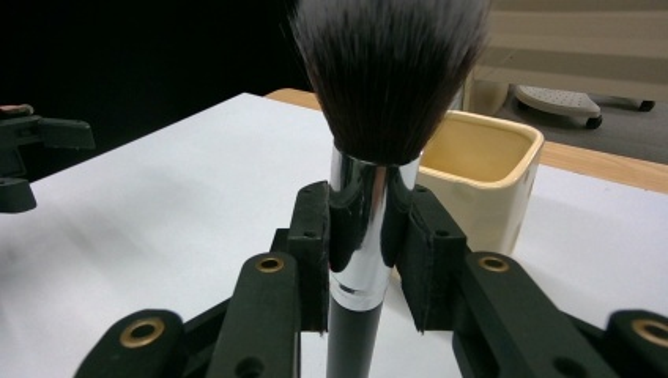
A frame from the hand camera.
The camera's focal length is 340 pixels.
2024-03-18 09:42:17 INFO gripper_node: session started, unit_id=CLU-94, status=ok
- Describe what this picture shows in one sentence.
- A black robotic gripper holds a makeup brush upright over a white tabletop, with a cream-colored container behind it.
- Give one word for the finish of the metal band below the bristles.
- Shiny
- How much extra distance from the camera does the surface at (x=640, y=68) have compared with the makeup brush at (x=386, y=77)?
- approx. 98 cm
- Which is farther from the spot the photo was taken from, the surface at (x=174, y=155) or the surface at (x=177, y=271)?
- the surface at (x=174, y=155)
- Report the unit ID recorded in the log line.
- The unit ID is CLU-94.
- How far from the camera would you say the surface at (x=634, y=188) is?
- approx. 32 cm
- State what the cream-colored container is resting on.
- The cream-colored container is on the white tabletop.
